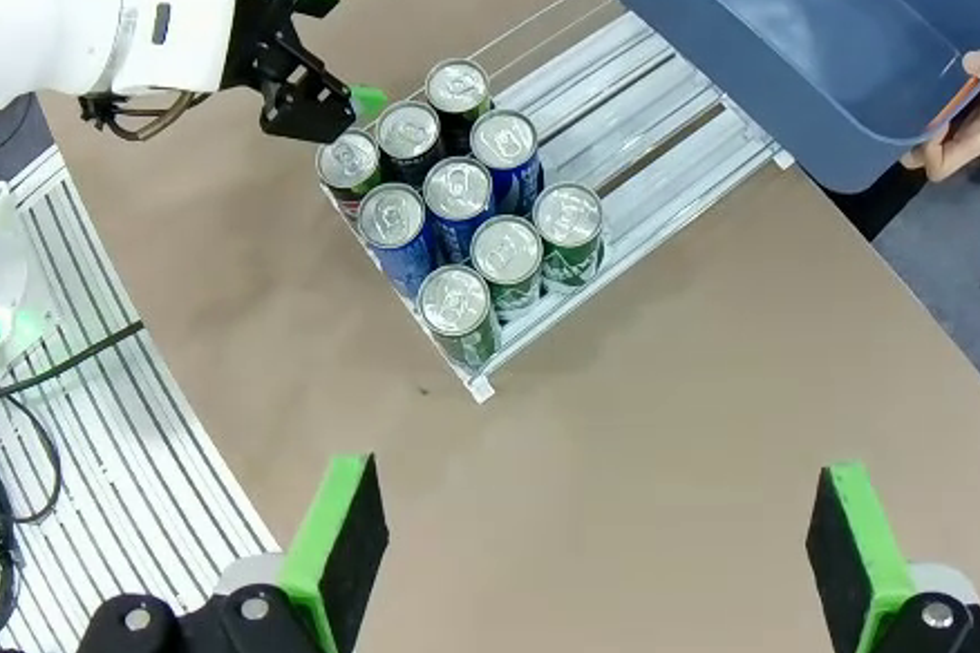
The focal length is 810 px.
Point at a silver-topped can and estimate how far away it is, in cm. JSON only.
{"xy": [453, 303], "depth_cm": 56.3}
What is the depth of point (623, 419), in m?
0.681
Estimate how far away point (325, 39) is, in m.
0.792
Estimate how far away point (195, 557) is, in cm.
75.0
